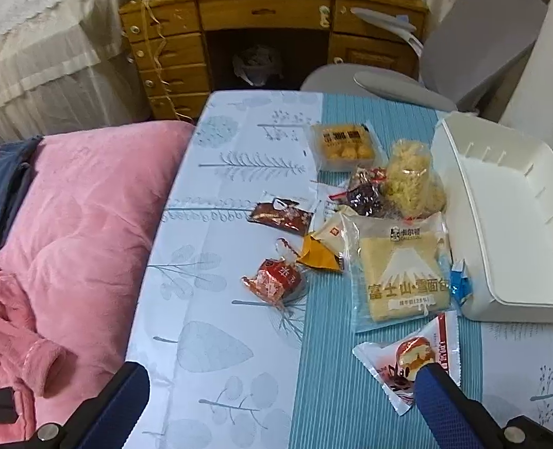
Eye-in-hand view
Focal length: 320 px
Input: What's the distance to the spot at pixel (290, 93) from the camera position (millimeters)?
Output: 581
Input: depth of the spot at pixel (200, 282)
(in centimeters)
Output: 37.0
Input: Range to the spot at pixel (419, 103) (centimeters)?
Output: 57.0
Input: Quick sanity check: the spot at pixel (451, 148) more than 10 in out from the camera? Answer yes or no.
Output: Yes
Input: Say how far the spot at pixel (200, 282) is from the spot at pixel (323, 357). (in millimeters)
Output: 169
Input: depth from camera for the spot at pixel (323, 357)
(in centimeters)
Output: 31.6
